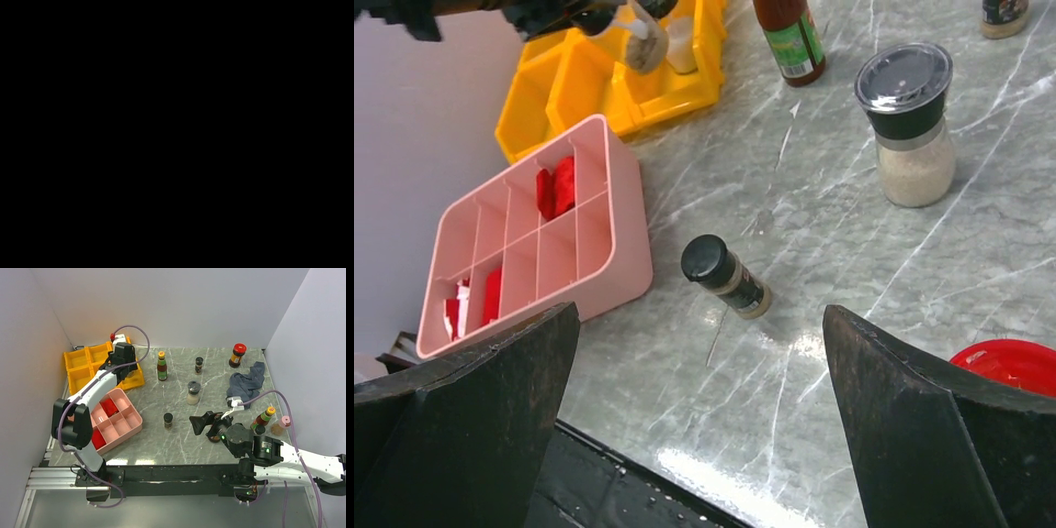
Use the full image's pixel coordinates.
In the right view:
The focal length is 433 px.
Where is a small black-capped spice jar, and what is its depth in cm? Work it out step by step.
Location: (727, 278)
Endpoints: (712, 293), (741, 262)
Size in pixels = √((741 - 712)² + (293 - 262)²) = 42 px
Actual size ≈ 3.5 cm
Depth = focal length · actual size / size in pixels = 433 · 3.5 / 42 = 36.1 cm
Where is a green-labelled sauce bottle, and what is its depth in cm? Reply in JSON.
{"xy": [793, 42], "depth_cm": 45.9}
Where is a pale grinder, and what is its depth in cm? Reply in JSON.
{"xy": [904, 126], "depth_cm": 29.8}
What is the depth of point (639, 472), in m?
0.408
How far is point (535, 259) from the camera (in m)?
0.548
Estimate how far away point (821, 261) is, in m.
0.409
